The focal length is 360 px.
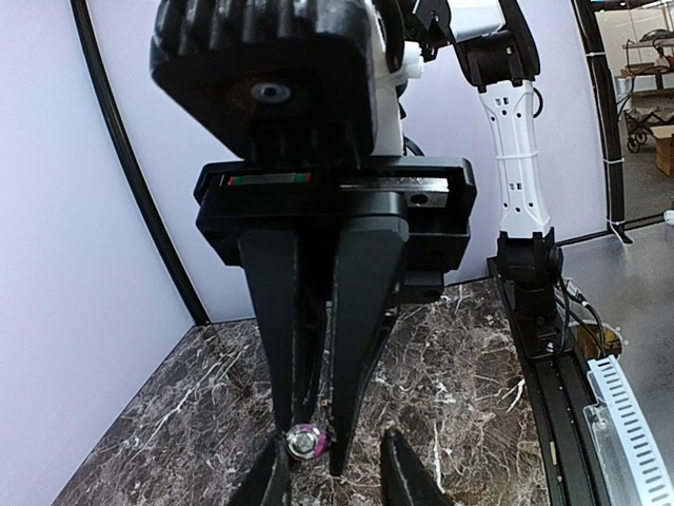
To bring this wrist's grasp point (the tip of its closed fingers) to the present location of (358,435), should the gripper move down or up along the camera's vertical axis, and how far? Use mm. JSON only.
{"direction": "down", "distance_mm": 172}

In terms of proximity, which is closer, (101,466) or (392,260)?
(392,260)

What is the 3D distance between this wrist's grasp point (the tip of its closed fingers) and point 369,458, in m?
0.341

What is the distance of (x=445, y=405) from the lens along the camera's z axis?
0.408m

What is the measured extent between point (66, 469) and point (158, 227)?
0.608 metres

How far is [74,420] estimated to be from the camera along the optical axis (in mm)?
515

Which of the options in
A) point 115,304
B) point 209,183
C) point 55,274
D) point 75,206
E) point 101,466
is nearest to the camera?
point 209,183

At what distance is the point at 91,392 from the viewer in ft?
1.873

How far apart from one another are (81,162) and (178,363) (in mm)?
497

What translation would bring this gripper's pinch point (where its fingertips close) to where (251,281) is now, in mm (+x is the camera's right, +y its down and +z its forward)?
(-26, -45, 17)

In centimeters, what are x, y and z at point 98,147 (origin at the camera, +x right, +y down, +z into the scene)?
(-54.6, -25.4, 71.4)

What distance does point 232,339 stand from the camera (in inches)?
29.01

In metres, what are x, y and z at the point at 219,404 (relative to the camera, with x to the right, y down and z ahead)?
(-0.182, 0.250, 0.550)

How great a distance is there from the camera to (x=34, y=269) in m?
0.519

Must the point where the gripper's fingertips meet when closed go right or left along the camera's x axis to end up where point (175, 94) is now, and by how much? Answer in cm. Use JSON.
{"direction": "left", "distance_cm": 3.1}

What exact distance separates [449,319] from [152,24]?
874mm

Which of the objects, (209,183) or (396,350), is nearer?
(209,183)

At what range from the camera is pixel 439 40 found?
19.7 cm

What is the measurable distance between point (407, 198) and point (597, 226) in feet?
2.384

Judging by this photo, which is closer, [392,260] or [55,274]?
[392,260]

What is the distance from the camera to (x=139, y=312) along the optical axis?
75.4cm

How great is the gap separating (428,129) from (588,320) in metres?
0.425

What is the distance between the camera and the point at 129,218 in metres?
0.784

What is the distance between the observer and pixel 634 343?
34.8 centimetres

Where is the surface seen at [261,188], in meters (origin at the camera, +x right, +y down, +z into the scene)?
(-0.023, -0.022, 0.119)

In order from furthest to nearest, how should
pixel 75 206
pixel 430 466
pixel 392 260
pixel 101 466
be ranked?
1. pixel 75 206
2. pixel 101 466
3. pixel 430 466
4. pixel 392 260

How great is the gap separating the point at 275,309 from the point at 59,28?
3.182 ft
